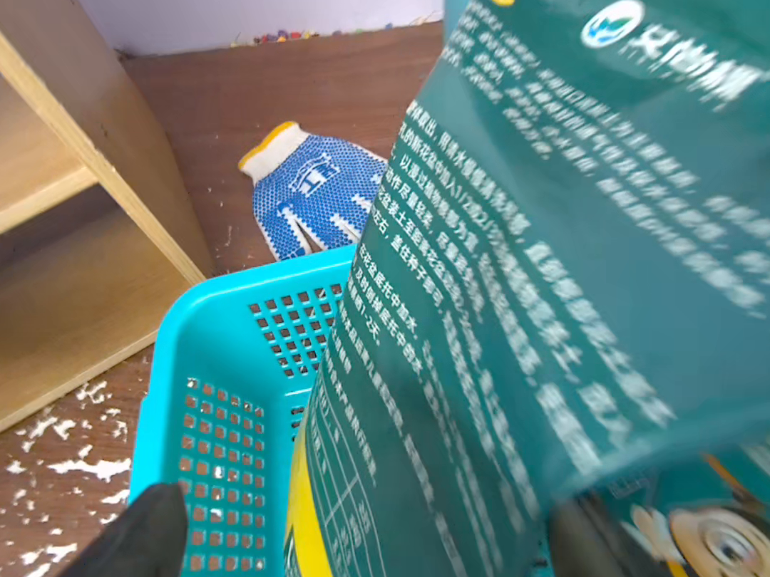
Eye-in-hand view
Left or right: where is the blue glove near (314,175) relative to the jaws? Left.
In the gripper frame, what's the up/down move from the current aim to the bag near (704,226)? Up 5.5 cm.
How far does the arm still need to advance before the fingertips are even with the bag near (704,226)? 1.0 cm.
How far forward must the end effector still travel before its fingertips draw even with the blue glove near (314,175)? 38.2 cm.
